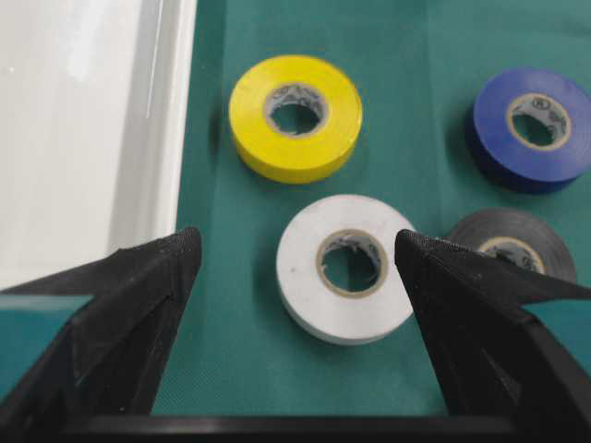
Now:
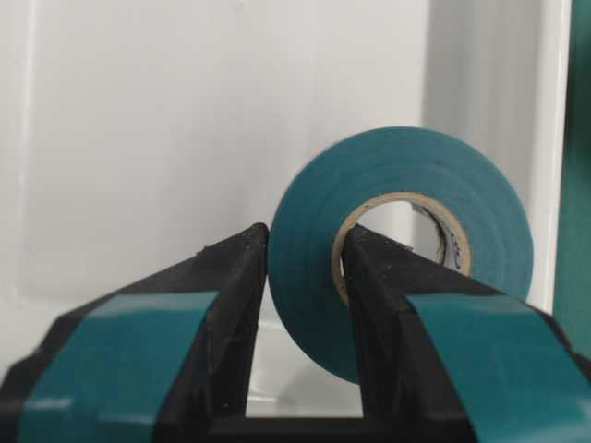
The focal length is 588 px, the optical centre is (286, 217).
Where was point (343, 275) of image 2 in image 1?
moved
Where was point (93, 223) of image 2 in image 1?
out of view
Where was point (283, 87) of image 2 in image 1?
[31, 115]
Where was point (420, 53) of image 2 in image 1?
[123, 97]
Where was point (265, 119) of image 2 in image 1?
[16, 134]
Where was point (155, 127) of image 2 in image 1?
out of view
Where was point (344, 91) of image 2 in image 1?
[72, 118]
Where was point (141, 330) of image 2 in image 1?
on the gripper
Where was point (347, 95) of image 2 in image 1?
[74, 121]
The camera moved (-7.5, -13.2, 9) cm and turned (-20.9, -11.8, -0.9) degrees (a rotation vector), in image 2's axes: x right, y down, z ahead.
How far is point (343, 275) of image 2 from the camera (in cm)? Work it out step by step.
In image 1: it moved, so can't triangulate
Estimated depth ~ 13.9 cm
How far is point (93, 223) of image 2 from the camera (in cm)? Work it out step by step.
In image 1: out of view, so can't triangulate
Estimated depth ~ 23.5 cm
